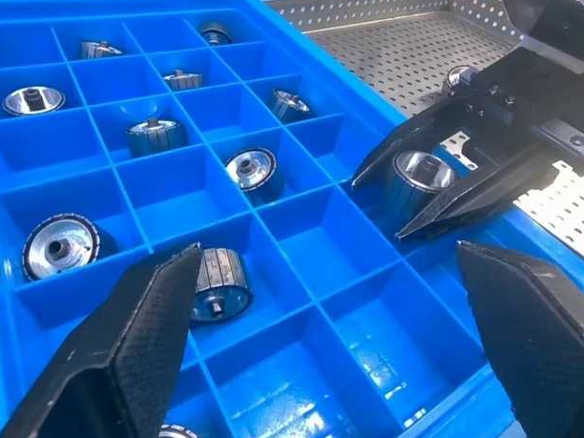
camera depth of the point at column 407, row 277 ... 19.0 centimeters
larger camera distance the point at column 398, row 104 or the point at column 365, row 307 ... the point at column 398, row 104
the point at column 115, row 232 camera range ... 21.0 centimeters
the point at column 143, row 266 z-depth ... 8.1 centimeters
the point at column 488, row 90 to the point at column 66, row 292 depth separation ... 3.8 centimeters
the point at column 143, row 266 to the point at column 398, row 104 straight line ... 37.5 centimeters
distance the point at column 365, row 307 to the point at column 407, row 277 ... 3.0 centimeters
